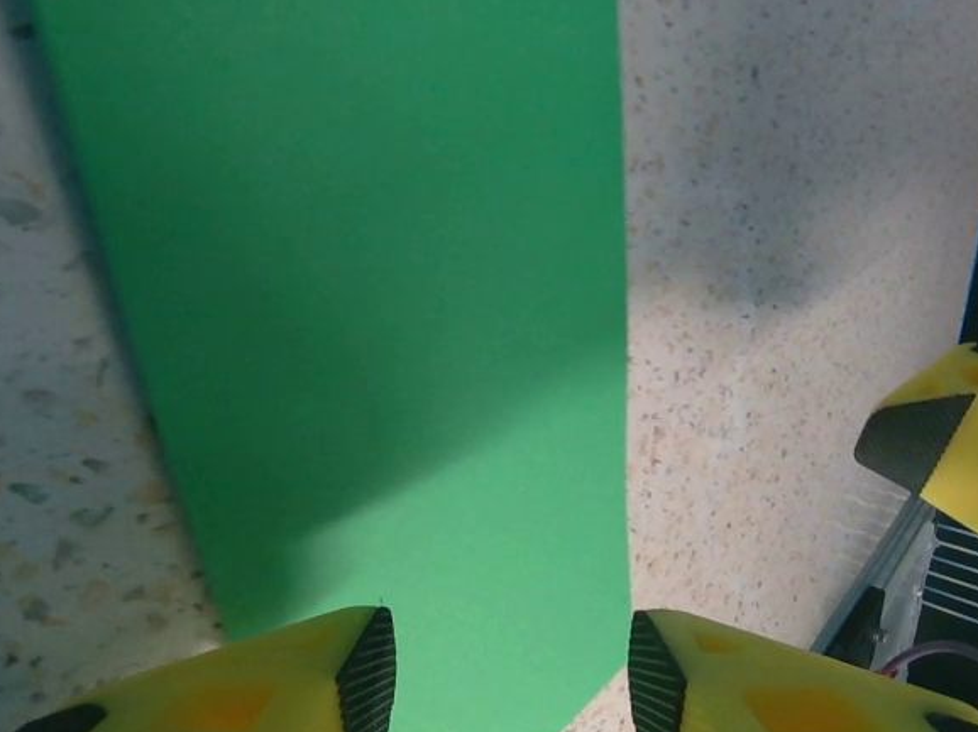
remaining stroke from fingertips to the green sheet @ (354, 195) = 31 mm
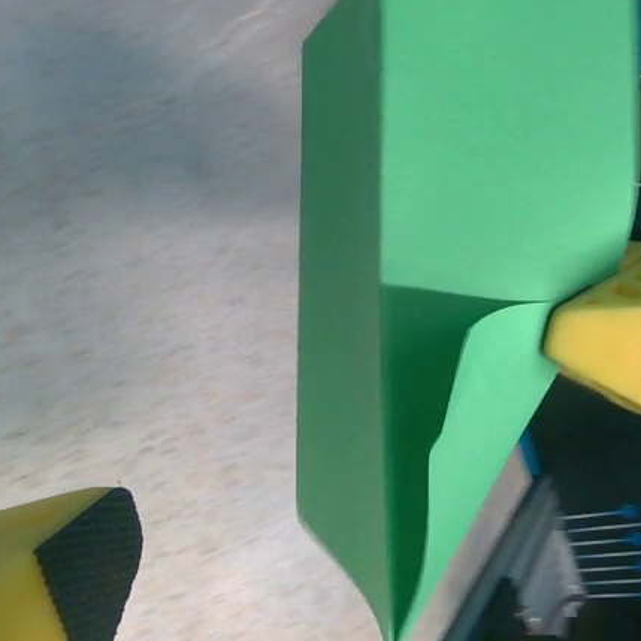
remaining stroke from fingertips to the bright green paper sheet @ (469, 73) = 94 mm
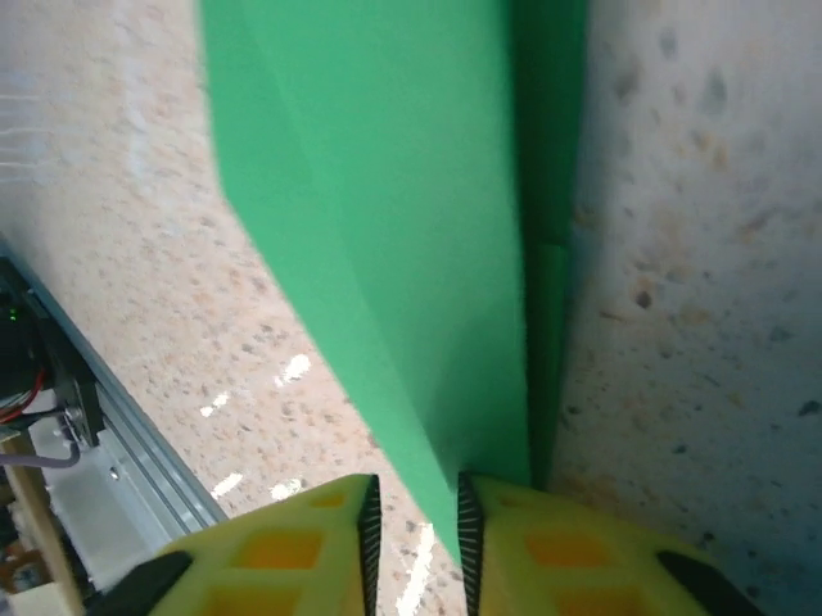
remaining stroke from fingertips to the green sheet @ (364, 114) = 22 mm
